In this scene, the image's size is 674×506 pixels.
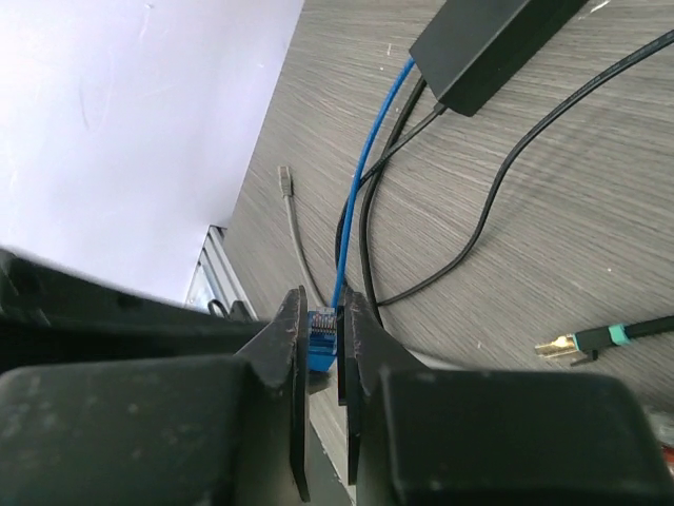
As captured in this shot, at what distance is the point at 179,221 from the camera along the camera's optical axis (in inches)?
26.67

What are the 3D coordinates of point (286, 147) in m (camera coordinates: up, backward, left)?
(0.133, -0.519, 0.065)

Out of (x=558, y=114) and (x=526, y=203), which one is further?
(x=526, y=203)

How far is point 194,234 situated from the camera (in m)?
0.700

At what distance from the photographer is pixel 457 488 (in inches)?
1.12

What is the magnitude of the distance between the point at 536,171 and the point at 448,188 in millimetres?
66

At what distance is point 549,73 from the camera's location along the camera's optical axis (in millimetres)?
242

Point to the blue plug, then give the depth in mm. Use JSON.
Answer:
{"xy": [322, 339], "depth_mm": 128}

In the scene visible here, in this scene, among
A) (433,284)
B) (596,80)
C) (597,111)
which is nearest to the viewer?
(596,80)

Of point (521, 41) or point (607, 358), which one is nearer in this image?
point (607, 358)

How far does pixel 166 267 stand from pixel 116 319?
601mm

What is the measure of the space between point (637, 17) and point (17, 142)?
65.4cm

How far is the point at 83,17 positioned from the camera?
502 millimetres

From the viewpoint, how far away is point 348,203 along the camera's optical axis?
1.209ft

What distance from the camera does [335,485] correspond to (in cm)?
34.3

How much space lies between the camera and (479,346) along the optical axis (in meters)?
0.253

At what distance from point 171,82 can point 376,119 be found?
377 mm

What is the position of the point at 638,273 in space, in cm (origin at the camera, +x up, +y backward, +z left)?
(-1.0, -19.0, -14.0)
